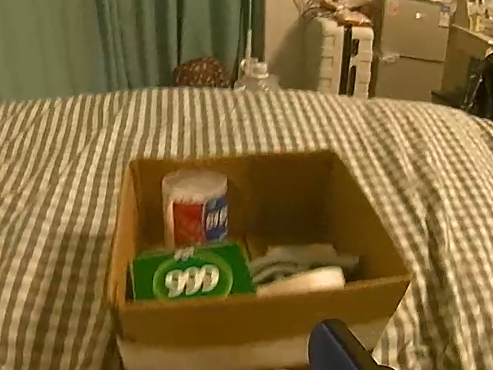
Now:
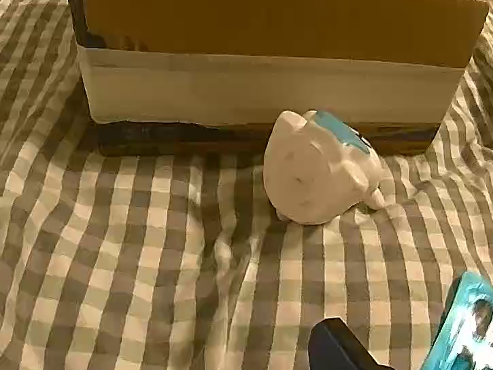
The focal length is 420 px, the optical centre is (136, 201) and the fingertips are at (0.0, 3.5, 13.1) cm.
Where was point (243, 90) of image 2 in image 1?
[225, 358]
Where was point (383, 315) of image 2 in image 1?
out of view
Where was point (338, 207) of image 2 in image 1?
out of view
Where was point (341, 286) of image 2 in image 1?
out of view
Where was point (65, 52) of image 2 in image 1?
[100, 292]
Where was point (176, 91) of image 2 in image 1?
[180, 362]
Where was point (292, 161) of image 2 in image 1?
out of view
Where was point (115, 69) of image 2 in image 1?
[141, 352]
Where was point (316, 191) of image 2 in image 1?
out of view
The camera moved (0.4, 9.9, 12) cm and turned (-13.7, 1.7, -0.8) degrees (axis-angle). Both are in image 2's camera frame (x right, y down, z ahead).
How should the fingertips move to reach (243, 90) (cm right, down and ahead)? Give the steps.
In image 1: (225, 358)
Lens distortion: too large to triangulate
Estimated depth ~ 19.1 cm
Right of the camera ~ 5.1 cm
Down from the camera ~ -5.3 cm
From the fingertips = (right, down, depth) - fingertips = (5.1, -5.3, 19.1) - (0.0, 3.5, 13.1) = (5.1, -8.8, 6.0) cm
Between the fingers? no
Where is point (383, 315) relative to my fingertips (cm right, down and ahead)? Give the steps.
In image 1: out of view, so can't triangulate
Estimated depth ~ 13.7 cm
Right of the camera ~ 9.5 cm
Down from the camera ~ 4.4 cm
From the fingertips = (right, down, depth) - fingertips = (9.5, 4.4, 13.7) - (0.0, 3.5, 13.1) = (9.5, 0.9, 0.6) cm
Between the fingers? no
